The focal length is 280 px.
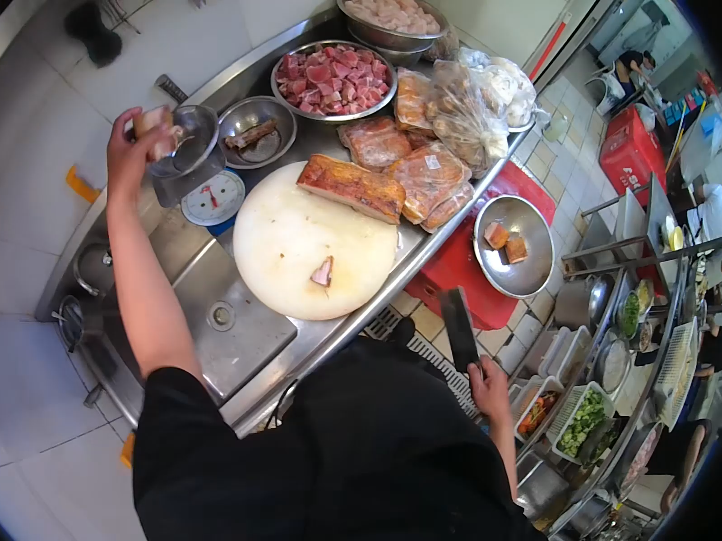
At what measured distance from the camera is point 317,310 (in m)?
0.585

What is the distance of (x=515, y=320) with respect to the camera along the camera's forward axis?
1.552 metres

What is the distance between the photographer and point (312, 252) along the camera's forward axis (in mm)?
603

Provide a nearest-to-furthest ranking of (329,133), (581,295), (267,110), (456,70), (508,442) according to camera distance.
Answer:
(508,442) < (456,70) < (267,110) < (329,133) < (581,295)

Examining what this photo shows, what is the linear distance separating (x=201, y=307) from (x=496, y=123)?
4.038 feet

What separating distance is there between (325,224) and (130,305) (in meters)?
0.441

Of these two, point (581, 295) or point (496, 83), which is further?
point (581, 295)

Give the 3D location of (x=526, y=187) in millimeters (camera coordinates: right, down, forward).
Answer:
(741, -353, 1038)

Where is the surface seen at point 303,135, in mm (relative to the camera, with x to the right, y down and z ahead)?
(-166, -401, 745)

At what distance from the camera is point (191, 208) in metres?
0.556

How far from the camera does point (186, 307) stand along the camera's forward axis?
1.016 metres

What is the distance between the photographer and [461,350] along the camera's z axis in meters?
0.557

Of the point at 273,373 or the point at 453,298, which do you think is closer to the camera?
the point at 453,298

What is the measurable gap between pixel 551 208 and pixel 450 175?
0.777 m

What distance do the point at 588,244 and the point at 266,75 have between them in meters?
2.020

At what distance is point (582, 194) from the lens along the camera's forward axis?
5.624 feet

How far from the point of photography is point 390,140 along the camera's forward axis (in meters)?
0.663

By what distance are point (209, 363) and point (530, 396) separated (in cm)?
149.2

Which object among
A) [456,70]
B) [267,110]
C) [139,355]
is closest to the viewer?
[139,355]

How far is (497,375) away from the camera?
18.74 inches

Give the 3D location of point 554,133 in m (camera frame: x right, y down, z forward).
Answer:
(1.655, -1.092, 1.700)

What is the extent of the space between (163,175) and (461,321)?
0.660m

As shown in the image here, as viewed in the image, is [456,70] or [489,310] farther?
[489,310]
